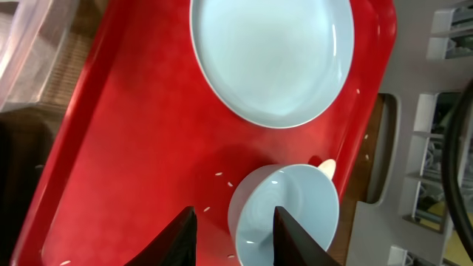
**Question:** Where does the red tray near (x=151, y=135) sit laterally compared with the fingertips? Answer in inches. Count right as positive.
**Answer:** -2.9

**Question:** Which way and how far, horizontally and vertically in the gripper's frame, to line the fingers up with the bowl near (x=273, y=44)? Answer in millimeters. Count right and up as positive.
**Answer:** [+38, +46]

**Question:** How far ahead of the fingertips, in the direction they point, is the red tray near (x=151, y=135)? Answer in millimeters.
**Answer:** 115

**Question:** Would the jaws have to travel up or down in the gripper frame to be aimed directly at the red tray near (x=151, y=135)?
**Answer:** down

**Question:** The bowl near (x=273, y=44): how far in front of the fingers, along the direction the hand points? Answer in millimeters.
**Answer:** 191

